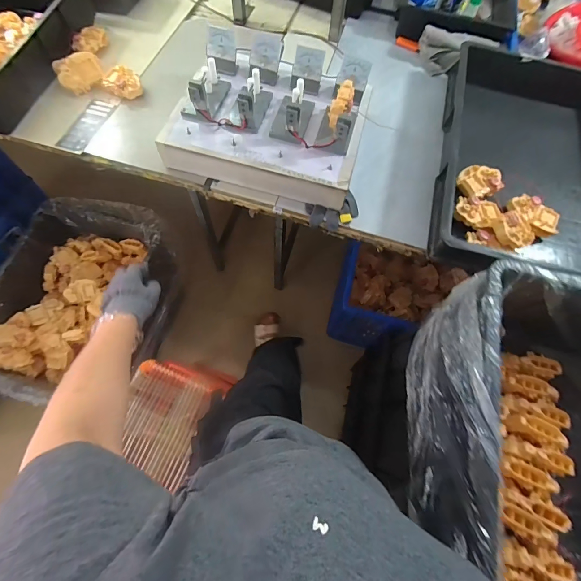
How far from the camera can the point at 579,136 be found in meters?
0.786

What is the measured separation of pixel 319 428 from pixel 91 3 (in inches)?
55.48

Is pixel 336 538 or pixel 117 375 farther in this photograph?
pixel 117 375

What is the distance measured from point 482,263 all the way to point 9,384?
1.127 meters

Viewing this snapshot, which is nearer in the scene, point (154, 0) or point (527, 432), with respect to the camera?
point (527, 432)

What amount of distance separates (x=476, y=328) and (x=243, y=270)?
1115 mm

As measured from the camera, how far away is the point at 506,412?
555mm

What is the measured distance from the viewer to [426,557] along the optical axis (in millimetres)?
234

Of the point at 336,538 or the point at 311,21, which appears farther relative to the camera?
the point at 311,21

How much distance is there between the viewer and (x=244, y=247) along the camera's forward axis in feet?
4.641

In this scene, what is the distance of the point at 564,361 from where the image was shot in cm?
63.9

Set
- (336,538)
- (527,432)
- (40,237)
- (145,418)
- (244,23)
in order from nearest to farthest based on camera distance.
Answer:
(336,538)
(527,432)
(145,418)
(244,23)
(40,237)

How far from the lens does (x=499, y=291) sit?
46.0cm

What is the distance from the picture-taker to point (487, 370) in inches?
16.56

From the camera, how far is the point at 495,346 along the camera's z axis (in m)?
0.431

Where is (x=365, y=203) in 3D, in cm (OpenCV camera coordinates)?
(16.2, -19.1, 68.1)

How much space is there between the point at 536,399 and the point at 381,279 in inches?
24.28

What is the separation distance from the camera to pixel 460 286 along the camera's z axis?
522 millimetres

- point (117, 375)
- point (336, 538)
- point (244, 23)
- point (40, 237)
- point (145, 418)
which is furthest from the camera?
point (40, 237)

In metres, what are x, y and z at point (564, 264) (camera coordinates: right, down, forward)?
(0.568, -0.057, 0.666)

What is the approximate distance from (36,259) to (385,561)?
1.215 metres

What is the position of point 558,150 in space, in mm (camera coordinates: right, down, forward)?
(657, -346, 772)

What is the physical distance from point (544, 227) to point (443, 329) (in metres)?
0.397
